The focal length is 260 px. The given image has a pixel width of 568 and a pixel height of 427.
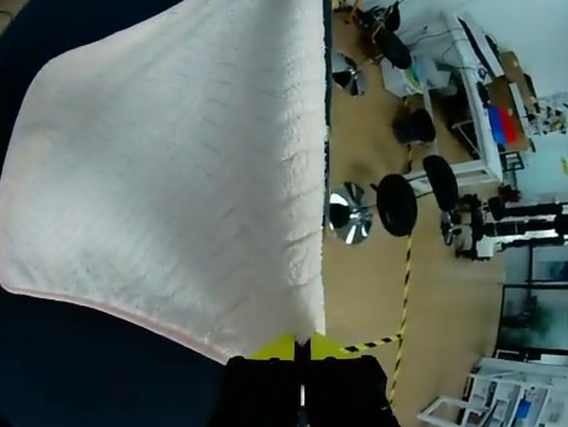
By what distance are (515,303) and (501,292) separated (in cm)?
32.6

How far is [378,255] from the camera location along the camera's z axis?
1.504 metres

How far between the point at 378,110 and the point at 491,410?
2.777 meters

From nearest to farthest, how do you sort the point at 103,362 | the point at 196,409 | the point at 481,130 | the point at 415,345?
the point at 103,362 < the point at 196,409 < the point at 481,130 < the point at 415,345

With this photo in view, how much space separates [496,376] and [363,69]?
11.977 ft

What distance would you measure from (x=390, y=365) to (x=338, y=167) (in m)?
1.368

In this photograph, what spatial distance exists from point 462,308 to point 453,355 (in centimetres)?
50.9

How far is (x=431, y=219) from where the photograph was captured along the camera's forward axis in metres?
1.885

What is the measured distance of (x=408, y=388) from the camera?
5.087 feet

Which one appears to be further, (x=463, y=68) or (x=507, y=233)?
(x=507, y=233)

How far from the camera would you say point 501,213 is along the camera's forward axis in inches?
65.24

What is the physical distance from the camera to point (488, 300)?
8.307 ft

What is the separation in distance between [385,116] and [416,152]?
1.310 ft

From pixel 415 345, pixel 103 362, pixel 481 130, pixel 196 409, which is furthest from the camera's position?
pixel 415 345

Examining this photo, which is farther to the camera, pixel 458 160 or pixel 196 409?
pixel 458 160

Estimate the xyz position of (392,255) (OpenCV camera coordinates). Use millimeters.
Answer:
(708, 264, 1577)

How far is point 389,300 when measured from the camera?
1.517m

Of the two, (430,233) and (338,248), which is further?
(430,233)

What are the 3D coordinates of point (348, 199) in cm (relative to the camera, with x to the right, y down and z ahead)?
(35.3, -7.9, 140.8)

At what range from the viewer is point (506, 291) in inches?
115.25

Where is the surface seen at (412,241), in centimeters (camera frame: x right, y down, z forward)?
(92.6, 18.9, 171.1)

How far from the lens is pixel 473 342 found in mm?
2228

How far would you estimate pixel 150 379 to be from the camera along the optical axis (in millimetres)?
254
